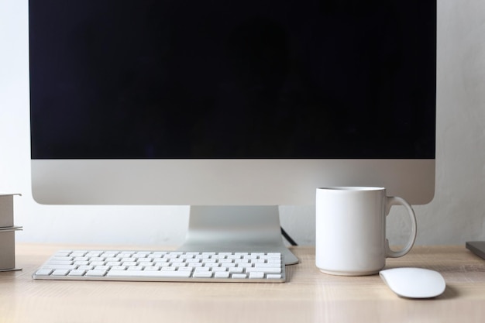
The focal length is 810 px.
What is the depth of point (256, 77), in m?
1.04
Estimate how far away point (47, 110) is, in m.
1.06
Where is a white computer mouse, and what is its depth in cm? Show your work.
Position in the image: (414, 282)
Endpoints: (380, 276), (445, 286)
Size in pixels = √((445 − 380)² + (286 − 276)²) = 66 px
Real size ≈ 6.9 cm
Depth = focal length × real size / size in pixels = 810 × 6.9 / 66 = 84.7 cm
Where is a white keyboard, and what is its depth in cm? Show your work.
Position in the image: (163, 266)
Endpoints: (42, 266), (283, 266)
Size in pixels = 283 − 42 = 241 px
Real size ≈ 27.8 cm
Depth = focal length × real size / size in pixels = 810 × 27.8 / 241 = 93.4 cm
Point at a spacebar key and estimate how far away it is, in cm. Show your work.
Position in the image: (149, 274)
Endpoints: (106, 274), (190, 274)
Size in pixels = 190 − 106 = 84 px
Real size ≈ 9.3 cm
Depth = focal length × real size / size in pixels = 810 × 9.3 / 84 = 89.7 cm
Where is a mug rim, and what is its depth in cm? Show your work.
Position in the image: (352, 188)
Endpoints: (317, 188), (385, 188)
Size in pixels = 385 − 317 = 68 px
Real size ≈ 8.6 cm
Depth = focal length × real size / size in pixels = 810 × 8.6 / 68 = 102.4 cm
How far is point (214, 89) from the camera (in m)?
1.04
